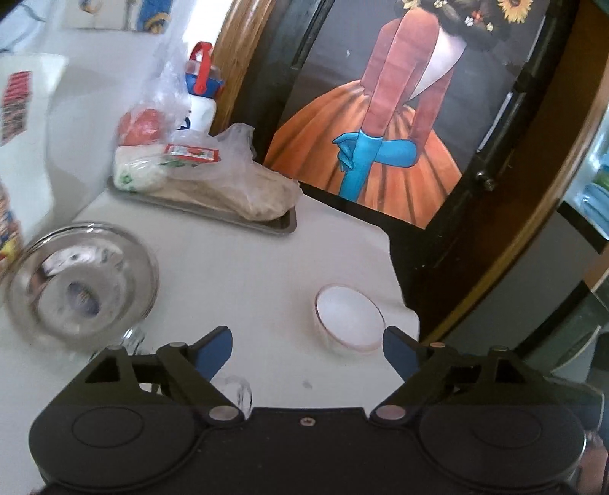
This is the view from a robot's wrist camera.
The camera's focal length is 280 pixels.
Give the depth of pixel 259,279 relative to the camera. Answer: Around 345 millimeters
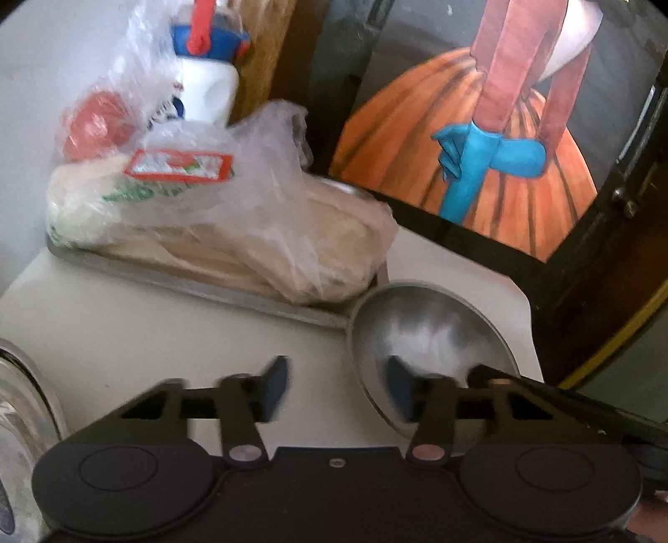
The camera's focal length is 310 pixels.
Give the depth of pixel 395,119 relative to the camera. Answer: Around 512 millimeters
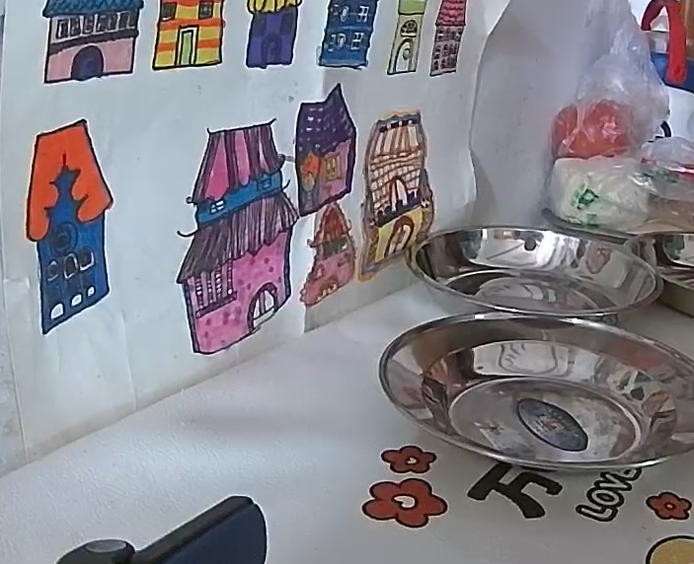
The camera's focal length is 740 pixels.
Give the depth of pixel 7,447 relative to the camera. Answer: Around 282 millimeters
